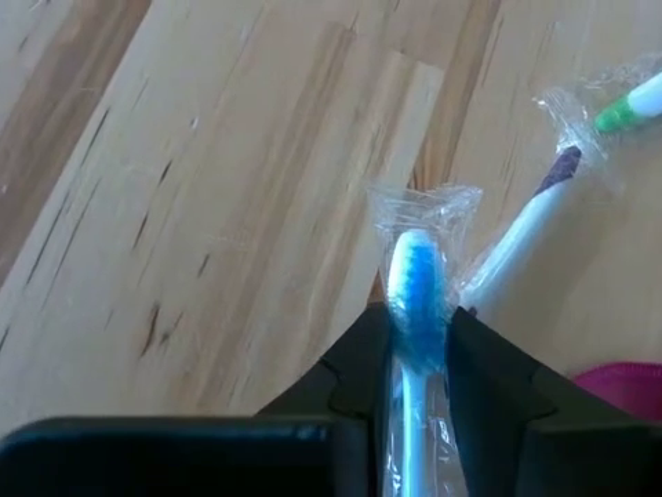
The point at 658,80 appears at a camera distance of 140 mm.
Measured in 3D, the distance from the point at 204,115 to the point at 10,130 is 48 mm.
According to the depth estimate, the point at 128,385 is 114 mm from the camera.
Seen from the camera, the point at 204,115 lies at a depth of 127 mm.
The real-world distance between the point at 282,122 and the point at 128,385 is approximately 80 mm.
